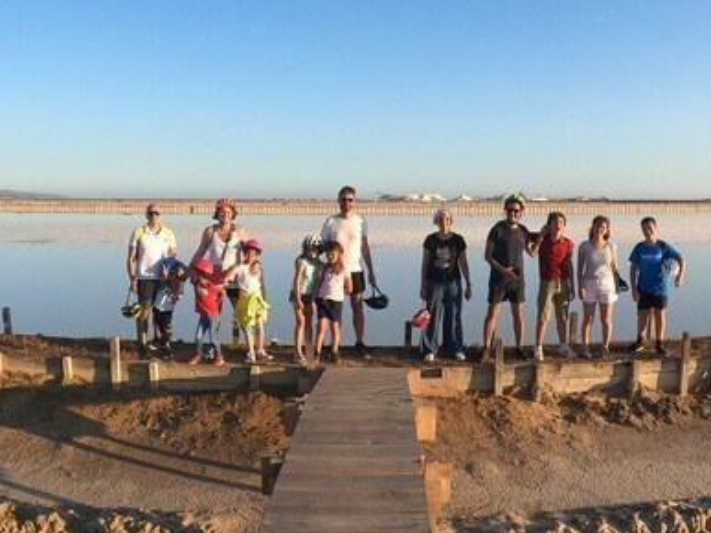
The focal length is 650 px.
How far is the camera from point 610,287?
913 cm

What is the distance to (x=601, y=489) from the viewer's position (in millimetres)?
8057

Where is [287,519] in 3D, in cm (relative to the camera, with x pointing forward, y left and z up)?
(508, 47, -181)

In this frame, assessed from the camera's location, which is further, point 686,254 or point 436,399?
point 686,254

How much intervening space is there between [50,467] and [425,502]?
5.69 metres

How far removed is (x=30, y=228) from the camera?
50175mm

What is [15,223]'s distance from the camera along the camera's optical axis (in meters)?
58.4

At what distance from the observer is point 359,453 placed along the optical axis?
623 cm

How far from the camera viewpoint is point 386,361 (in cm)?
991

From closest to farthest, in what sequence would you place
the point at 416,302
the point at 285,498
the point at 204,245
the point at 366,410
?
1. the point at 285,498
2. the point at 366,410
3. the point at 204,245
4. the point at 416,302

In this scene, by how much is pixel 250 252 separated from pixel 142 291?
1.83 metres

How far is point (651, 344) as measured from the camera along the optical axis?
10.4 m

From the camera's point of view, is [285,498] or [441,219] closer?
[285,498]

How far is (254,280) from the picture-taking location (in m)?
9.16

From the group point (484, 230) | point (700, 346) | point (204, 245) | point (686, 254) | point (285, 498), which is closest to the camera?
point (285, 498)

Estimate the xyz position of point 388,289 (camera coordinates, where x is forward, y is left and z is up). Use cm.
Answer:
(2001, -107, -65)

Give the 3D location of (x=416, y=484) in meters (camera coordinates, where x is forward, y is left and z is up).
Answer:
(5.57, -0.52, -1.75)

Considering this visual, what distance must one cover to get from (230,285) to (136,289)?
154 centimetres

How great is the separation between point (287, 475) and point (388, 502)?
996 mm

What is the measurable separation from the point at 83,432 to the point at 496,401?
18.2ft

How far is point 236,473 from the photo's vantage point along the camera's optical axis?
334 inches

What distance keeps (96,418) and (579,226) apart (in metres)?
37.0

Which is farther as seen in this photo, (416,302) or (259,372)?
(416,302)
